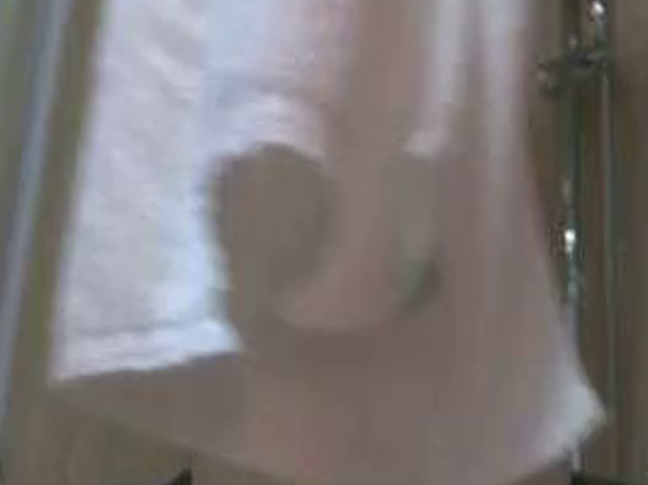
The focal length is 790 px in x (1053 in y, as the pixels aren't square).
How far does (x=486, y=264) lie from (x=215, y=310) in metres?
0.12

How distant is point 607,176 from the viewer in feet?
3.79

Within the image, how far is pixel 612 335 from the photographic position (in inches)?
43.35

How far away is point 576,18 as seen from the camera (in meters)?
1.25

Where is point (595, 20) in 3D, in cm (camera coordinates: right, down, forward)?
(42.4, -26.2, 122.8)

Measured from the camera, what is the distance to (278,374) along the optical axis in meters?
0.35

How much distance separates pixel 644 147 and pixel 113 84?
3.109ft

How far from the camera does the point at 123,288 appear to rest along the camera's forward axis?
1.164 feet

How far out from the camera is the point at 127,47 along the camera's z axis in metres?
0.37

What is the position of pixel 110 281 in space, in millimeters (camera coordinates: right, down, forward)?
(-95, 12, 357)

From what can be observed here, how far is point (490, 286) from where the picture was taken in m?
0.36

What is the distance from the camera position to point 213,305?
0.34 metres

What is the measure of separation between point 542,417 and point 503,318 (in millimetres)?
44

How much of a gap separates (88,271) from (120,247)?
17 mm

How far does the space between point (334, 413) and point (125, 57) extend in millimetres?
156

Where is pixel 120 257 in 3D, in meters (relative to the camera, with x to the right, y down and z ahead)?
(-0.090, 0.004, 0.358)

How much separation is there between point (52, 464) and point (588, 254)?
0.77m

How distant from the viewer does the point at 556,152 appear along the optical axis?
120.7 centimetres
